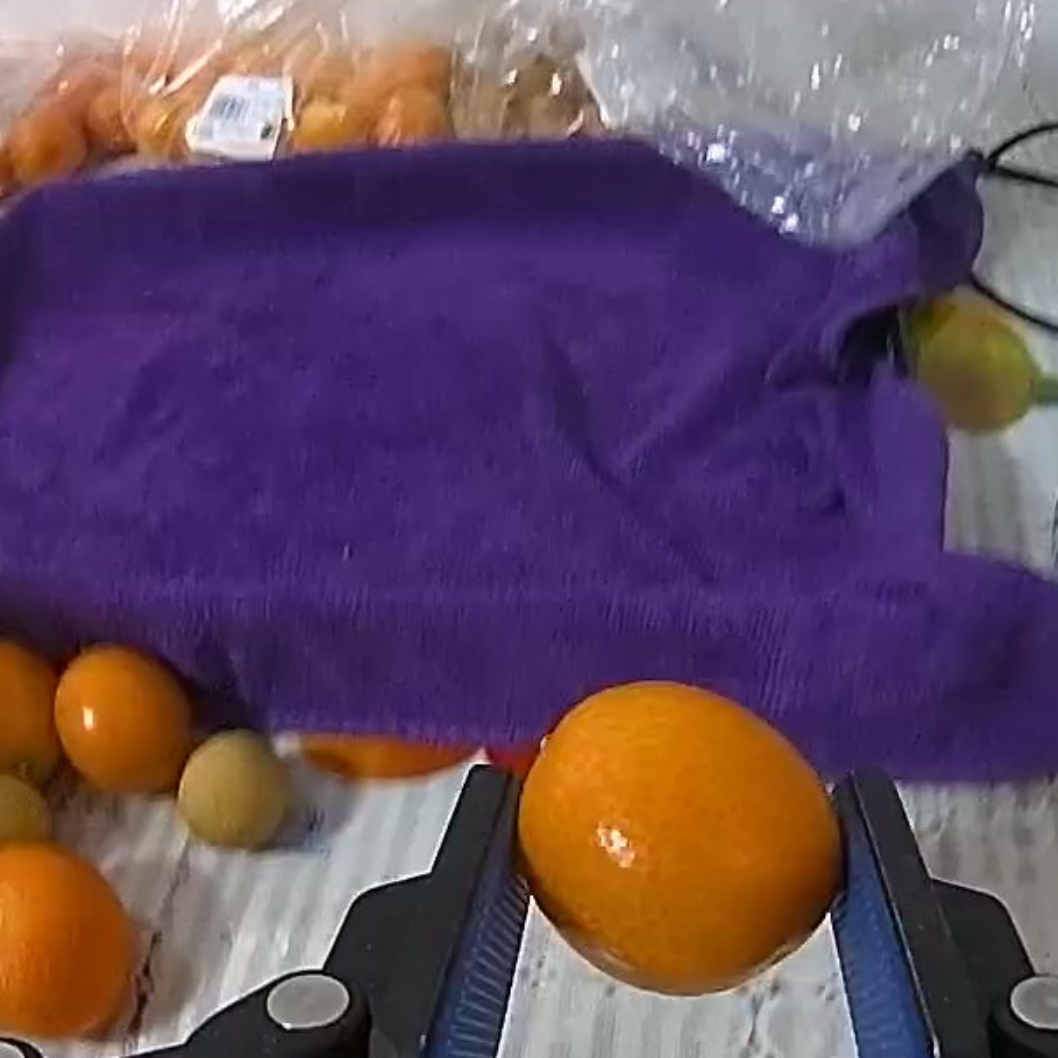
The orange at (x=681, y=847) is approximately 33 millimeters in width.
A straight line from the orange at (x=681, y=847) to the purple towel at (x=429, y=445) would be 205 millimeters long.
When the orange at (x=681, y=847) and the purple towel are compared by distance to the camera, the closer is the orange.
